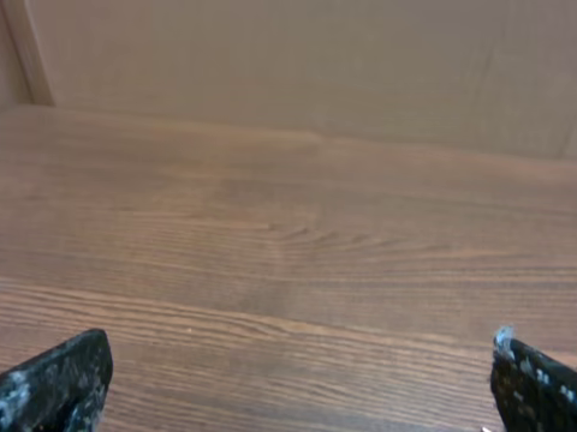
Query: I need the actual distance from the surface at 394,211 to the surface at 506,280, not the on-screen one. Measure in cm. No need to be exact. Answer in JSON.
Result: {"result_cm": 14}
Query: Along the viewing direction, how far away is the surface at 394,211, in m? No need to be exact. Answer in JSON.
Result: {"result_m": 0.44}
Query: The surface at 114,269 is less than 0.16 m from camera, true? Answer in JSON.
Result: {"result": false}
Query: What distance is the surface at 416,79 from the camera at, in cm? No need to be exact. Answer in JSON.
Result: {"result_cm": 55}
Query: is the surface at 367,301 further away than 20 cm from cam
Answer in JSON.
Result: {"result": true}
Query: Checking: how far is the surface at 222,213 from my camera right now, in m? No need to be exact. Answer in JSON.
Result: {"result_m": 0.43}
